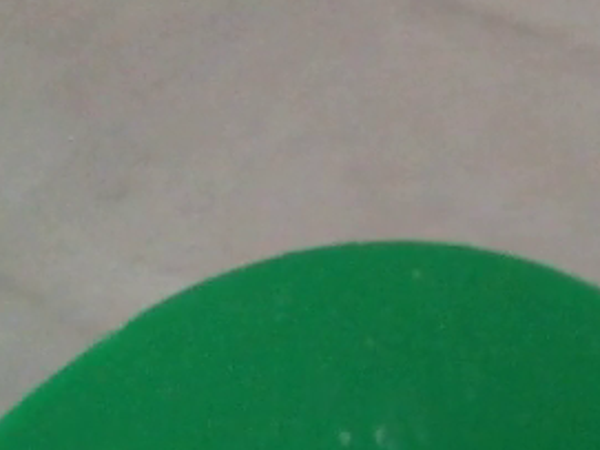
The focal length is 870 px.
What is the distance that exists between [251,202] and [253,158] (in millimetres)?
17

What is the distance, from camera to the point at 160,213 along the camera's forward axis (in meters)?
0.304

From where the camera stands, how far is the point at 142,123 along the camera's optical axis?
12.54 inches

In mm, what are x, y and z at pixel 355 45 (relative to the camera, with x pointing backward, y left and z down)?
(-328, -21, -69)

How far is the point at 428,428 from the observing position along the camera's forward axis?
0.187 feet

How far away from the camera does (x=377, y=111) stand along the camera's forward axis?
0.316 meters

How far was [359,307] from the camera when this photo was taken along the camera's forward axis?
0.205 feet

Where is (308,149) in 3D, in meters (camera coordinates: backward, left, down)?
(-0.311, -0.004, -0.027)

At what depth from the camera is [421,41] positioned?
1.074 ft

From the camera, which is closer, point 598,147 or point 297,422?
point 297,422

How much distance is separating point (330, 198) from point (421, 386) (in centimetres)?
24.5

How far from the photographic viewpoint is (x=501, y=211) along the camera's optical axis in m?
0.298

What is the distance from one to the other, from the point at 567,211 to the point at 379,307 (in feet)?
0.821

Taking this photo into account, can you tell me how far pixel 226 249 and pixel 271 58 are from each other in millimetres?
78

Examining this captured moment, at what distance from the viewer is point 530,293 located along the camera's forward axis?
0.203ft

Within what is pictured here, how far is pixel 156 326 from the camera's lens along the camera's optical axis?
63 millimetres

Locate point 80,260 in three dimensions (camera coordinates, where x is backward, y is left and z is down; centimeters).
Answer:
(-29.8, 7.3, 1.1)

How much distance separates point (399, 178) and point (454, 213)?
0.91 inches
